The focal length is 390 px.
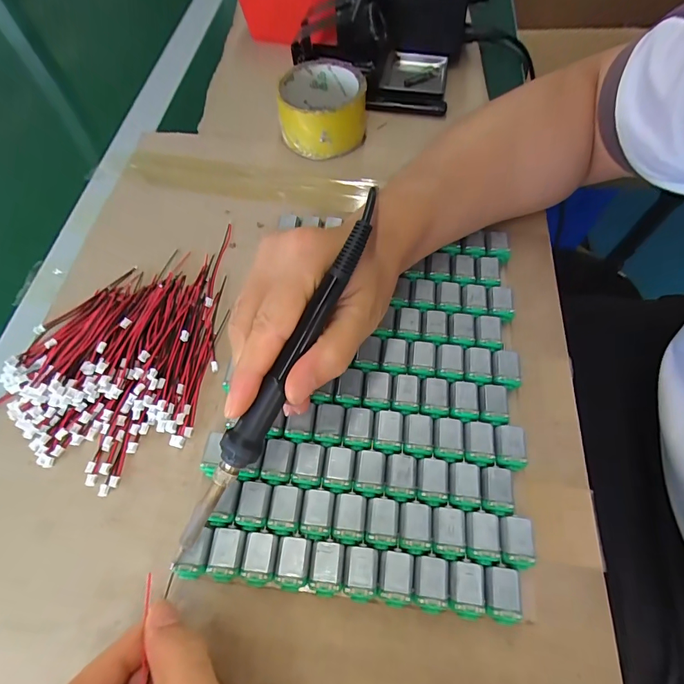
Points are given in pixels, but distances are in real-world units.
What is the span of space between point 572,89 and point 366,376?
0.268 m

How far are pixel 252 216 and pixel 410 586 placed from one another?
0.309 meters

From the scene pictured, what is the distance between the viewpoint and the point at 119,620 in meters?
0.220

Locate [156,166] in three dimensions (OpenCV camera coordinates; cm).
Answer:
(-18.1, -17.2, 38.2)

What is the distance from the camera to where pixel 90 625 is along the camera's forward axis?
21.9 cm

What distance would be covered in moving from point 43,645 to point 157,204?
33.0cm

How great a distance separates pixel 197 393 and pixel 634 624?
43.4cm

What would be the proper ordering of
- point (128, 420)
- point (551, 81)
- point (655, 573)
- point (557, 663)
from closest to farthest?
point (557, 663), point (128, 420), point (551, 81), point (655, 573)

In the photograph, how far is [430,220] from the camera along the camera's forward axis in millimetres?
263

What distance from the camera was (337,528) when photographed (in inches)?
8.97

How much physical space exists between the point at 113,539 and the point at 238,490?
83mm

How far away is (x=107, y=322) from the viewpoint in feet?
0.945

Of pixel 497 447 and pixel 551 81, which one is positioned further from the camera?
pixel 551 81

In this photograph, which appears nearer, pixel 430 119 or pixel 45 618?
pixel 45 618

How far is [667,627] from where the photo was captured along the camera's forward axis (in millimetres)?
344

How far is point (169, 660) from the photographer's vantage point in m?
0.173

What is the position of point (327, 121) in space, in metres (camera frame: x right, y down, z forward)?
(-0.013, -0.198, 0.351)

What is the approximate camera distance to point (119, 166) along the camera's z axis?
1.262 feet

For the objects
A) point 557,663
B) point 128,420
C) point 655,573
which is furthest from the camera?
point 655,573

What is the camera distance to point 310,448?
249 millimetres

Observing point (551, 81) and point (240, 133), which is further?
point (240, 133)

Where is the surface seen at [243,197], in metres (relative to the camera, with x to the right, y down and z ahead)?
(-0.093, -0.137, 0.371)

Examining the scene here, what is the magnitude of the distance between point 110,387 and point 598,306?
484 millimetres
